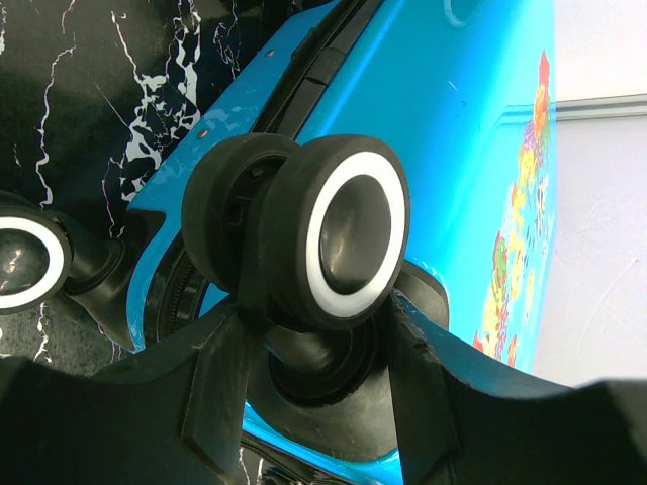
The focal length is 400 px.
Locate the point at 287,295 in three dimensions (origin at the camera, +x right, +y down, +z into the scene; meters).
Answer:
(-0.009, 0.013, 0.100)

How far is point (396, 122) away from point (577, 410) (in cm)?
17.9

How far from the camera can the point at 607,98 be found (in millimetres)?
645

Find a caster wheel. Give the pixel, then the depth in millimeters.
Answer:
[349,243], 109 millimeters

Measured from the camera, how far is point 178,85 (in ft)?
0.996

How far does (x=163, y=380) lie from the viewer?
0.062 metres

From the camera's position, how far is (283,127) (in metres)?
0.222

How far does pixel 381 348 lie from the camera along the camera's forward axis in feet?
0.438

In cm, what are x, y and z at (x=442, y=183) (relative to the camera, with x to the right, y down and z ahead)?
(5.3, -2.8, 17.8)

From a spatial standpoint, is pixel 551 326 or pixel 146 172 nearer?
pixel 146 172

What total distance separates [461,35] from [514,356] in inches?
9.37

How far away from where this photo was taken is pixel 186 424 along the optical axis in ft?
0.216

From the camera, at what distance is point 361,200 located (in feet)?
0.357

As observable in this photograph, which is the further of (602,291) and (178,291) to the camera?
(602,291)

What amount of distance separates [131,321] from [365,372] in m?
0.146

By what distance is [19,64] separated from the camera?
0.729 feet

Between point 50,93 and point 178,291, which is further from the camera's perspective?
point 50,93

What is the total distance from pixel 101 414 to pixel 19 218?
0.614ft
